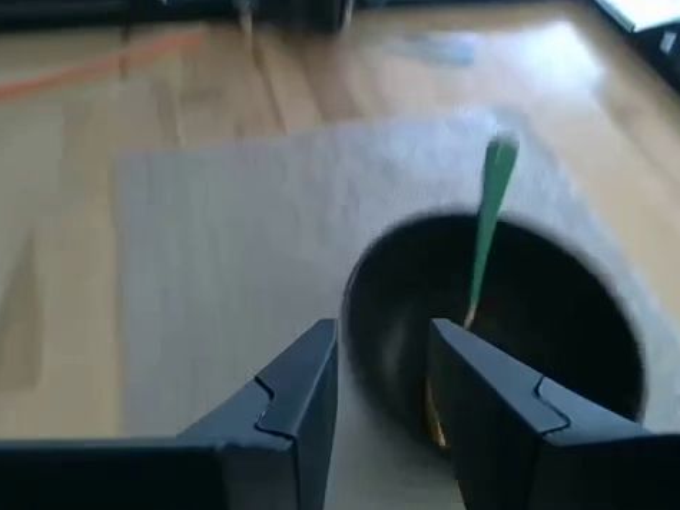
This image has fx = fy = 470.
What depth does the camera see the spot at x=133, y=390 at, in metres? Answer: 0.265 m
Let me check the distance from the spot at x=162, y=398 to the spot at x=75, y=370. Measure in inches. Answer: 2.2 in
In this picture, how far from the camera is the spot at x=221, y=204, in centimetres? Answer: 34.5 cm
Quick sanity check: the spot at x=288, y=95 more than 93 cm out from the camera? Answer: no
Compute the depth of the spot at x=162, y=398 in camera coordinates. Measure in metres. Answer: 0.263 m
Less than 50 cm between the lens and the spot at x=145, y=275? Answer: yes
